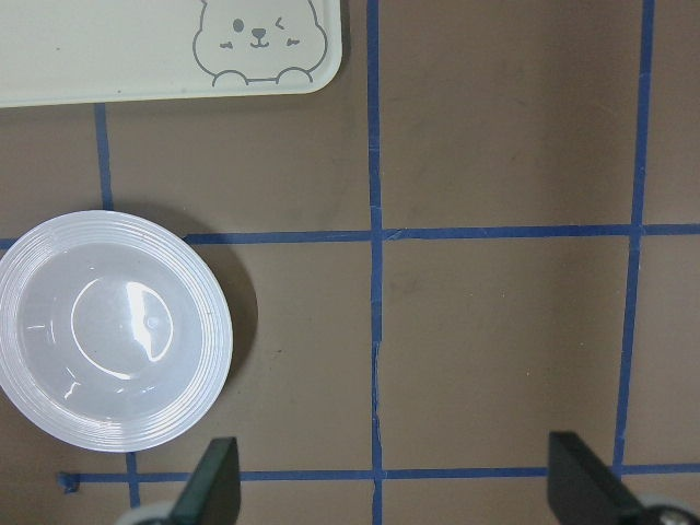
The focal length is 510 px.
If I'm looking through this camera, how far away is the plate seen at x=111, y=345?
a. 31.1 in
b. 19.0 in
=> b
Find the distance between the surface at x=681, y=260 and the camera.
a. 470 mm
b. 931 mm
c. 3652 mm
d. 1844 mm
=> a
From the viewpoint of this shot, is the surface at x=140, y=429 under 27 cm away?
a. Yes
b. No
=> b
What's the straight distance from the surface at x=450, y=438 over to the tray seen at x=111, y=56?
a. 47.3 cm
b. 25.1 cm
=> a
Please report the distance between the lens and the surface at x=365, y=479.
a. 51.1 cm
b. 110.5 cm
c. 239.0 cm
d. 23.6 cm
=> a
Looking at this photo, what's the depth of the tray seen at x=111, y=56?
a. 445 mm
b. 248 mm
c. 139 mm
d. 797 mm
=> a
